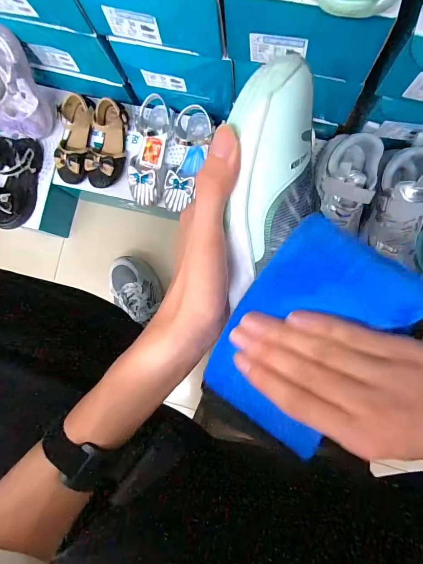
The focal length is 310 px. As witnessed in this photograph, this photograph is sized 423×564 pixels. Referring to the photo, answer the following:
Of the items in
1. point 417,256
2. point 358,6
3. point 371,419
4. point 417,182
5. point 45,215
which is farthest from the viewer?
point 45,215

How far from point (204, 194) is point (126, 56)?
53.4cm

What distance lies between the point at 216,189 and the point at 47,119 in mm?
674

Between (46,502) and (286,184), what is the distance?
28.1cm

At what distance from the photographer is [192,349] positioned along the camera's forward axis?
22.7 centimetres

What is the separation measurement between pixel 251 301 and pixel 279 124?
10.7 cm

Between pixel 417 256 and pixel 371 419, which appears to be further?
pixel 417 256

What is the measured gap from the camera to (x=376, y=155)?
536 millimetres

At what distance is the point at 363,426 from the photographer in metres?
0.18

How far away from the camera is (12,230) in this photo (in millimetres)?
732

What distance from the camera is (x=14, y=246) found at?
0.74 m

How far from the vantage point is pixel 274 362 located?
0.667ft

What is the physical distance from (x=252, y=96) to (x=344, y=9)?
0.27 metres

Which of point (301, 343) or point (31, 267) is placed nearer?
point (301, 343)

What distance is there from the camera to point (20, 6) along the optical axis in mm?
518

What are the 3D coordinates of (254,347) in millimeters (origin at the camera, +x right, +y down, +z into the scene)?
(29, 44, 207)

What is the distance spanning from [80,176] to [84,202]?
0.11 meters

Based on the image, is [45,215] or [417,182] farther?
[45,215]

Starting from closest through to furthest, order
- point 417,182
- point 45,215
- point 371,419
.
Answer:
point 371,419 → point 417,182 → point 45,215

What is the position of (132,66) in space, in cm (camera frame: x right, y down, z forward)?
(-14.4, -39.1, 58.6)

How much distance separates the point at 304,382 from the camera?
0.20 m

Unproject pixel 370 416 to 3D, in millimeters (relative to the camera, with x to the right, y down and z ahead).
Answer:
(93, 79, 180)

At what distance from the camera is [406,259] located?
563 mm
